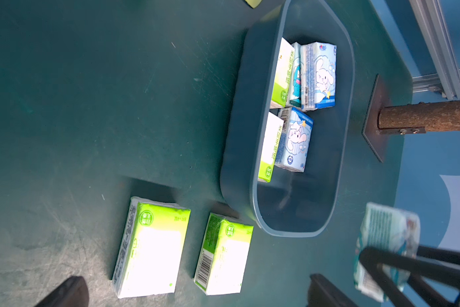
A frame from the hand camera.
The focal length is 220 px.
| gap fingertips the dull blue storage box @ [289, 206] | 24.7 centimetres |
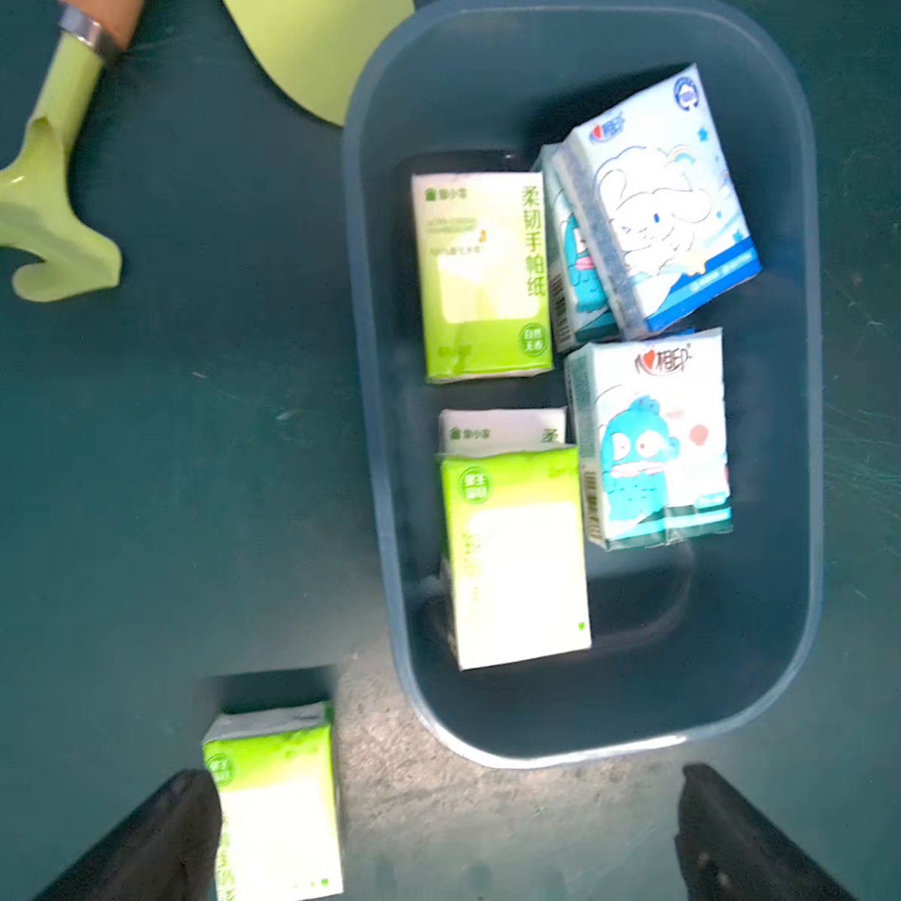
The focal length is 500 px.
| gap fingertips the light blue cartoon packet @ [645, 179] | 18.5 centimetres |
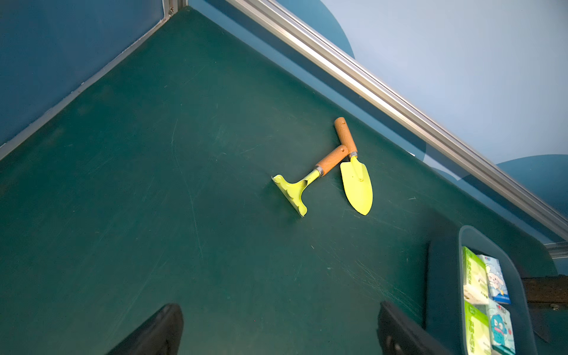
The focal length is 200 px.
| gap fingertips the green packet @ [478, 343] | 36.6 centimetres |
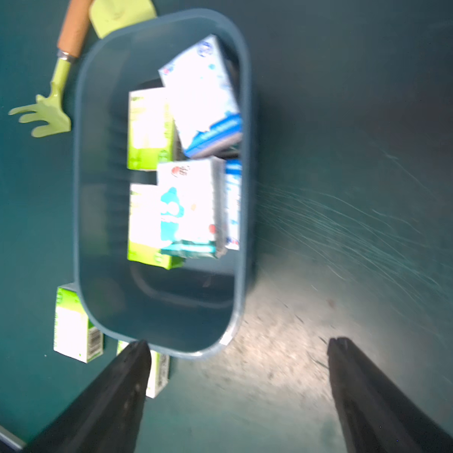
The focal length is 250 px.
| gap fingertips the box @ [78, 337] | 27.2 centimetres |
